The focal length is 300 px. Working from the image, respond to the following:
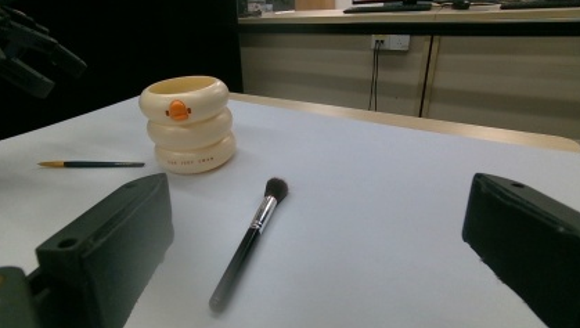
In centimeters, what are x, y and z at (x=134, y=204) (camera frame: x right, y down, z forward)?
(-3.5, 0.9, 6.8)

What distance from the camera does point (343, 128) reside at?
1.503ft

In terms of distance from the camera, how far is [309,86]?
1730mm

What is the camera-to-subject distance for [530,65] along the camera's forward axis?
4.026ft

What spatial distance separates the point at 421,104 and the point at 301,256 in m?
1.464

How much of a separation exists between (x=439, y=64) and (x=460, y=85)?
0.136 metres

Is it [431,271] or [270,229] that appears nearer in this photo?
[431,271]

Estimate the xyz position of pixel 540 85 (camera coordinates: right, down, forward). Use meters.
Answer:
(1.045, -0.330, 1.241)

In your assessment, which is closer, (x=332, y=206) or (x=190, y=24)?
(x=332, y=206)

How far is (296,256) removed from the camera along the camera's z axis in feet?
0.798

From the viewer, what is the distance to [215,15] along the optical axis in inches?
52.15

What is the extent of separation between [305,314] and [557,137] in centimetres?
46.7

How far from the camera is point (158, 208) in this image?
77 millimetres

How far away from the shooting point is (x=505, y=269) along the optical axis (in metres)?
0.076

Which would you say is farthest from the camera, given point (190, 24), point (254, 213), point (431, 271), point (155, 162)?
point (190, 24)

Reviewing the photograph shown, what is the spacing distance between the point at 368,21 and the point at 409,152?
0.888 meters

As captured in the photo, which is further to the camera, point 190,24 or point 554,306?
point 190,24

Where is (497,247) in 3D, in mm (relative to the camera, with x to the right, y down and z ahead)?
(54, 22, 78)

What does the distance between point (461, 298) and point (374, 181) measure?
14.8 centimetres

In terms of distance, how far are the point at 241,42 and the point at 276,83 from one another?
32.4 centimetres

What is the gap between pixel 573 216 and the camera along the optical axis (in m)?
0.063

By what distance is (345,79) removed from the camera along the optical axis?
160.8 centimetres

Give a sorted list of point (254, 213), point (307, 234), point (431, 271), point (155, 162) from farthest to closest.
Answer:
point (155, 162) > point (254, 213) > point (307, 234) > point (431, 271)
